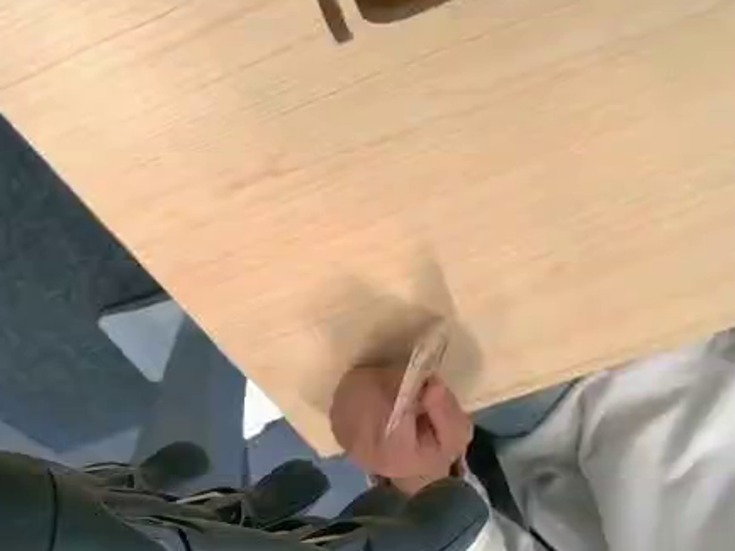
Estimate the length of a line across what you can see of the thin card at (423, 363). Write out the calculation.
Physical span: about 8.0 cm
Endpoints: (397, 426), (442, 320)
Apparent span = sqrt((442 - 397)^2 + (426 - 320)^2) = 115 px
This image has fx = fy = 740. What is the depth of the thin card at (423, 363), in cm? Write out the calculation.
Depth = focal length * physical span / apparent span = 740 * 8.0 / 115 = 51.5 cm
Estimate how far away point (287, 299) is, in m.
0.469
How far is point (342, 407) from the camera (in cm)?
52.7
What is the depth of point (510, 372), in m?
0.575
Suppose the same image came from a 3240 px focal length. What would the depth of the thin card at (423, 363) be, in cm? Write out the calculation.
Depth = focal length * physical span / apparent span = 3240 * 8.0 / 115 = 225.4 cm
